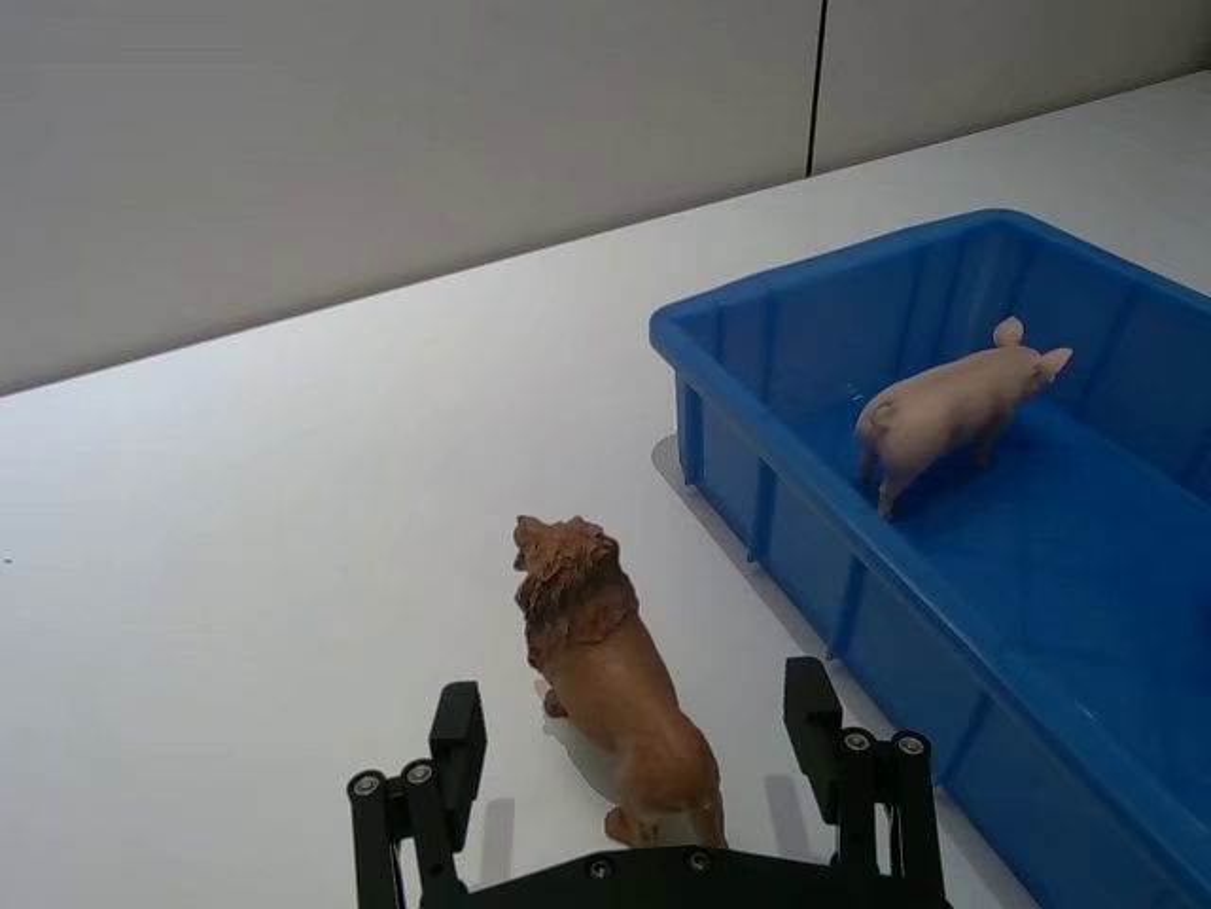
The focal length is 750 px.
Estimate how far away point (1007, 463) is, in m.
0.30
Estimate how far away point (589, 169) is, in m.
0.47
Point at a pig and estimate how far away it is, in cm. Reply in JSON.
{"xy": [960, 402], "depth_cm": 25.4}
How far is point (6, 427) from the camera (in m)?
0.35
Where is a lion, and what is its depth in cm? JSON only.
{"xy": [591, 644], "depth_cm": 18.2}
